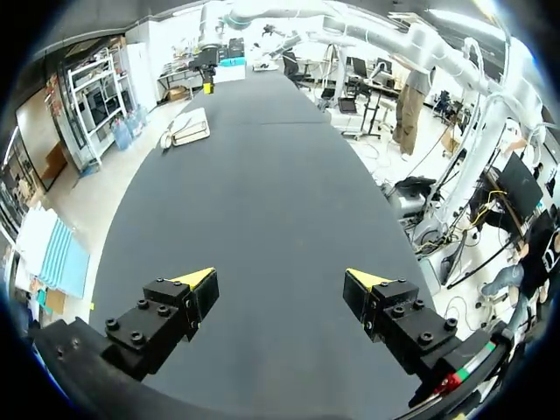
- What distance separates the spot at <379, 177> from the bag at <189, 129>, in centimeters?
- 160.3 centimeters
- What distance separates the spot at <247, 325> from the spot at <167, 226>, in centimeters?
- 26.1 centimeters
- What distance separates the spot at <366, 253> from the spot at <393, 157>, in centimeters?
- 198.1 centimeters
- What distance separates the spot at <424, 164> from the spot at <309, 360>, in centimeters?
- 248.3 centimeters
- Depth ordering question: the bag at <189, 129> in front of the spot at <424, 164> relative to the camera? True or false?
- true
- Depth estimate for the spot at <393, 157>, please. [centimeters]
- 178.4 centimeters
